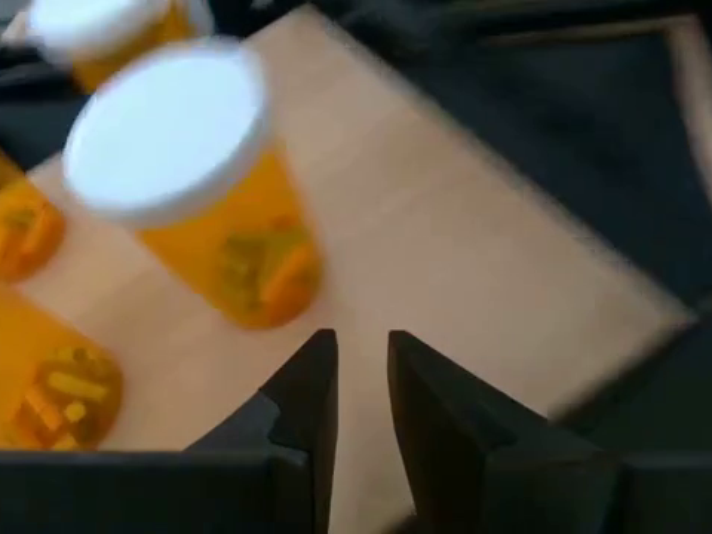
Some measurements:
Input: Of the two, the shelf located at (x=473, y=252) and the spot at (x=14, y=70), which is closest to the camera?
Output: That would be the shelf located at (x=473, y=252).
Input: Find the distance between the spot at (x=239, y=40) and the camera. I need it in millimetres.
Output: It's 429 millimetres away.
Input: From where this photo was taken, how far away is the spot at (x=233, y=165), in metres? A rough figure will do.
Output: It's 0.09 metres away.
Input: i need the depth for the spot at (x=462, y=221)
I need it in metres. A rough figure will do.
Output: About 0.15 metres from the camera.
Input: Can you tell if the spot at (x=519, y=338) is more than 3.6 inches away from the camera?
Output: Yes
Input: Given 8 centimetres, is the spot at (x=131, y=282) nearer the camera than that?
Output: No
